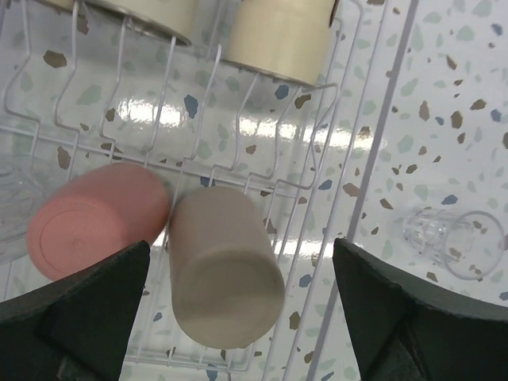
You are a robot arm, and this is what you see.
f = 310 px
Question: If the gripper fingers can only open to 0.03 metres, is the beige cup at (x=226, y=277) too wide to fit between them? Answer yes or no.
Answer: Yes

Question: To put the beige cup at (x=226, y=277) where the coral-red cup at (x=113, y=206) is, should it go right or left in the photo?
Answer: Left

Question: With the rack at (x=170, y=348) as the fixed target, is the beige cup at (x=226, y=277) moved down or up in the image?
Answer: Down

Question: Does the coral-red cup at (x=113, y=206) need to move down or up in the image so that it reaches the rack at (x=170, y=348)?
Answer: Down

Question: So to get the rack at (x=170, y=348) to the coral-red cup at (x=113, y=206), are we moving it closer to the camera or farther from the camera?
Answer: Closer

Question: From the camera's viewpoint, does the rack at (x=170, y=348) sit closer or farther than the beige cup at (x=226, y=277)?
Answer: Farther

